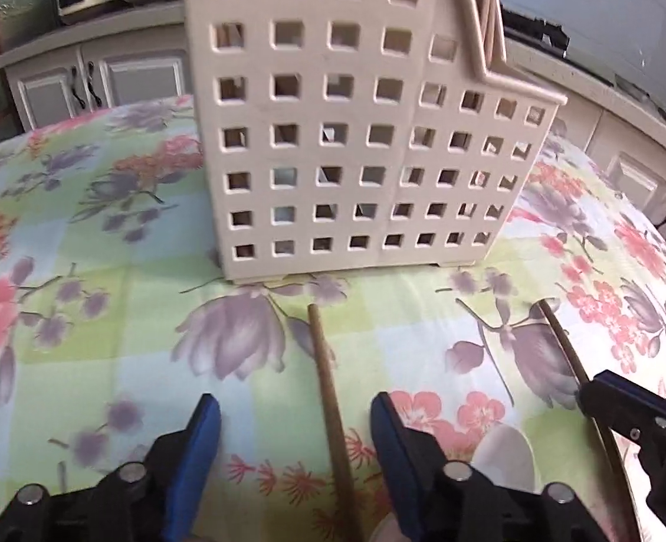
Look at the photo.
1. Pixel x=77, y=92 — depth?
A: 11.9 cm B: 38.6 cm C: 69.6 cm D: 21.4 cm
C
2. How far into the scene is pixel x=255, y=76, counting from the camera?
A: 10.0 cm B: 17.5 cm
A
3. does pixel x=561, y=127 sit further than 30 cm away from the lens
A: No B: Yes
B
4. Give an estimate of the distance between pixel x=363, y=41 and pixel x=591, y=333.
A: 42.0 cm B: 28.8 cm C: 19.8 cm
C
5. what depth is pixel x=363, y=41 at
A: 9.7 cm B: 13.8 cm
A
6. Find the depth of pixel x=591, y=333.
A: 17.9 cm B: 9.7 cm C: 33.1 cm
A
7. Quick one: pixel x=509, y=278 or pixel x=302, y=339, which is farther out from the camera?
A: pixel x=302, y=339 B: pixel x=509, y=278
B
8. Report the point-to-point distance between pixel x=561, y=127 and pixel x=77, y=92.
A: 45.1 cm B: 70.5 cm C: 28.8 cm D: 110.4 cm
D
